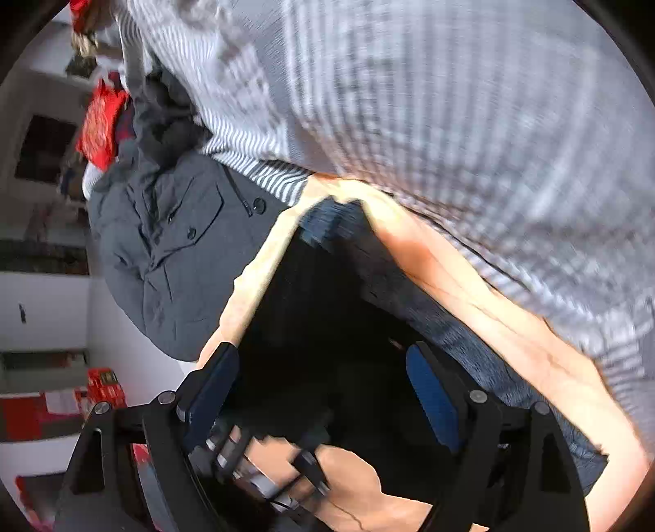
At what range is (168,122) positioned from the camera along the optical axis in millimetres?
365

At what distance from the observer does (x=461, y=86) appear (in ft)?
0.304

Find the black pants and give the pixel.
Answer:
(327, 327)

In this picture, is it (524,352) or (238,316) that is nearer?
(524,352)

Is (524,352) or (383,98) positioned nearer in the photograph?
(383,98)

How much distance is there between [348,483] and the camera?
25.4 cm

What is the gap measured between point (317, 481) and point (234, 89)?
0.499m

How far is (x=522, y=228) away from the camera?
0.127m

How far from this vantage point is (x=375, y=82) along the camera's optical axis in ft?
0.414

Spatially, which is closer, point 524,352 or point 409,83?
point 409,83

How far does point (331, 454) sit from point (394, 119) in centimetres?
36.1

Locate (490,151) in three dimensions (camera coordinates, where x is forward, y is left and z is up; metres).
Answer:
(0.109, -0.097, 0.072)

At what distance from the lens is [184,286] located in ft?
1.286

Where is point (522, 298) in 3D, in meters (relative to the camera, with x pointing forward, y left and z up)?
(0.184, -0.189, -0.021)

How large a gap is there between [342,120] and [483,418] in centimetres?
20.7

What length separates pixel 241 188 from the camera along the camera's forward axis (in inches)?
14.97

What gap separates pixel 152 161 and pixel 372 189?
455mm

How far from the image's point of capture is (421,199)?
217mm
